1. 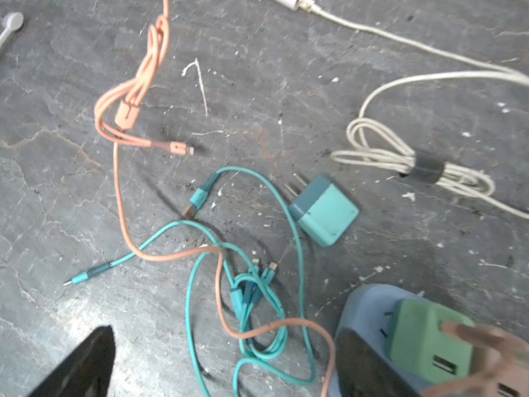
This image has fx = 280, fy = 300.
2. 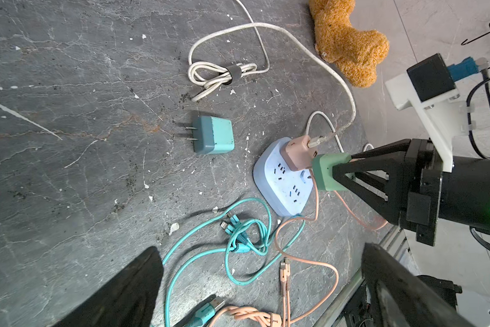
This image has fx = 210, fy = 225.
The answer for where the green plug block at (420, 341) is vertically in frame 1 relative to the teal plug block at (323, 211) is down.
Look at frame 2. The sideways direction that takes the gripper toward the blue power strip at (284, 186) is right.
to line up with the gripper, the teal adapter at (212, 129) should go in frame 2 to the right.
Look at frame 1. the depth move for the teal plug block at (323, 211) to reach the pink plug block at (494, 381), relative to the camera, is closer
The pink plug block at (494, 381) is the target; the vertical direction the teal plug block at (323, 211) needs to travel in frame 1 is down.
